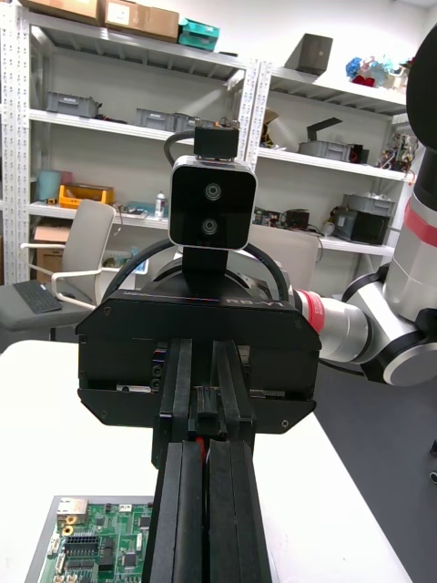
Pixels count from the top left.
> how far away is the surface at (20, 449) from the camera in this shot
587 millimeters.
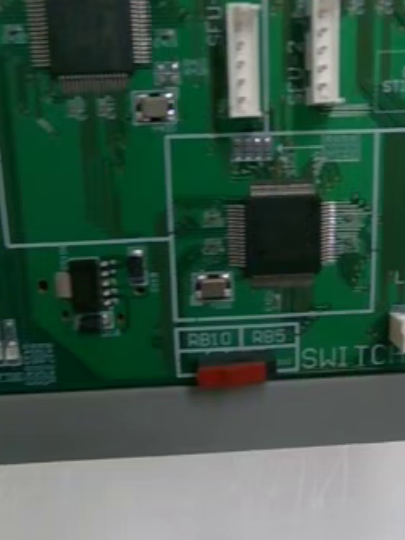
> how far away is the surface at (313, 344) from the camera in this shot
84 millimeters.
